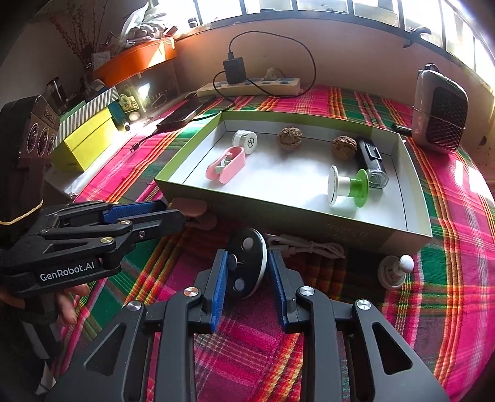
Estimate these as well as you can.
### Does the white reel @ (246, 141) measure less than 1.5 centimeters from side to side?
no

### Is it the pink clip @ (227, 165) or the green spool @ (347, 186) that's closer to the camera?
the green spool

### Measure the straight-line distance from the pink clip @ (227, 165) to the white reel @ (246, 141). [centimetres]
around 4 centimeters

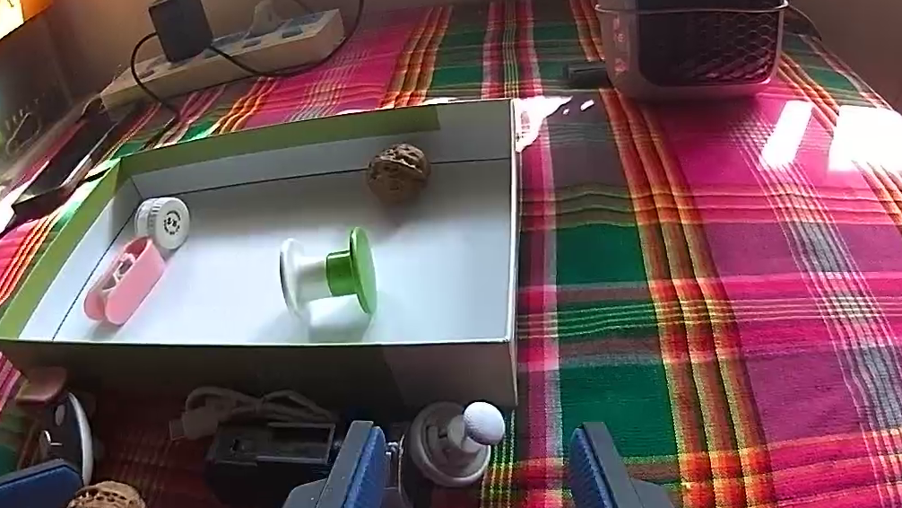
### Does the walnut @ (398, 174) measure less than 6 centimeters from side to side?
yes

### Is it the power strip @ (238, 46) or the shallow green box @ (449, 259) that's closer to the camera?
the shallow green box

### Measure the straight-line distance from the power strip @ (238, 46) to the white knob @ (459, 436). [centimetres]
around 44 centimeters

